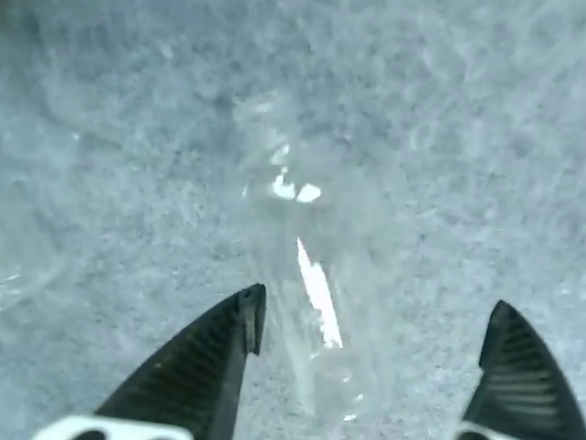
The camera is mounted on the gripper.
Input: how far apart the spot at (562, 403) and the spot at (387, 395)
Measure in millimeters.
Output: About 126 millimeters, straight-line.
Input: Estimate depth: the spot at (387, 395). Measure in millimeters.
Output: Estimated at 196 millimeters.
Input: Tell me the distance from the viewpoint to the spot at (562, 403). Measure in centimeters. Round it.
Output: I'd say 8 centimeters.
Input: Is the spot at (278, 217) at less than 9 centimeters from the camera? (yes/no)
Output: No.
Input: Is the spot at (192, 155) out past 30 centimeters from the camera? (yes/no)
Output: No.
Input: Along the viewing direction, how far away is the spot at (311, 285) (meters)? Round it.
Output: It's 0.17 meters away.
